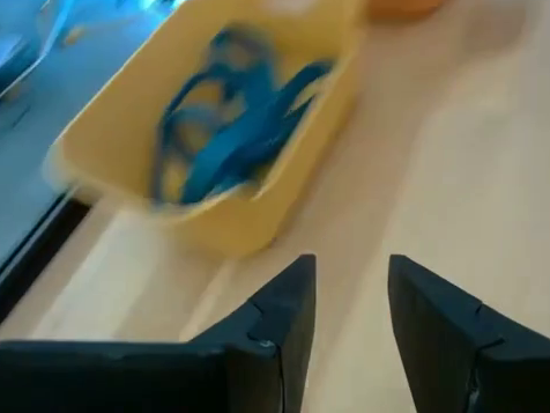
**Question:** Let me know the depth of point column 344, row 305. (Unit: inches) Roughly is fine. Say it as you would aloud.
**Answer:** Eight inches

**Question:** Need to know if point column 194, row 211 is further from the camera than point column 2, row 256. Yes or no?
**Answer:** No

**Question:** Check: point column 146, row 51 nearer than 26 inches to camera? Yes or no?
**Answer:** Yes

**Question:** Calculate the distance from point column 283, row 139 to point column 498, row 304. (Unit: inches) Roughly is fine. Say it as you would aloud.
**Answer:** Seven inches

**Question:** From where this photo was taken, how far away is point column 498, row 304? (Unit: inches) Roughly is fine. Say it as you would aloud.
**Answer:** Seven inches

